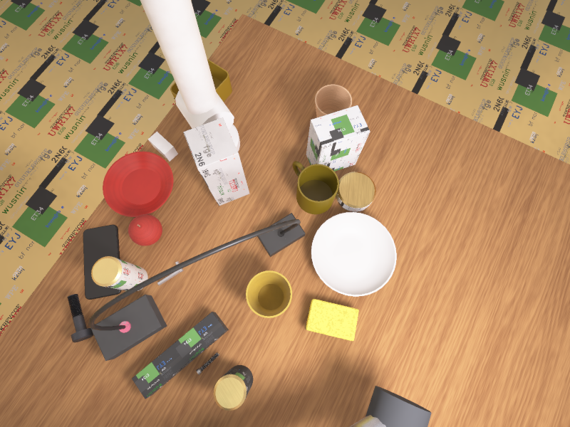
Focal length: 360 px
I want to know how far the cup at (332, 99) is from the camera. Answer in cm. A rough figure will do. -> 83
Depth estimate for the mug at (315, 187), please. Answer in cm. A rough figure will do. -> 81
distance camera the box at (337, 139)
Answer in cm. A rough figure will do. -> 68
How far from the camera would you say the spot at (189, 121) is, in cm? A rough figure will do. -> 68
How far is the spot at (413, 238) from me, looking through this camera, in cm? A rough figure will do. -> 78
quick check: the spot at (404, 418) or the spot at (345, 311) closer to cam? -> spot at (404, 418)
Depth reading at the spot at (100, 195), in cm? A rough figure will do. -> 145
What depth would a depth sensor at the camera report for the spot at (136, 191), in cm? A rough figure will do. -> 80
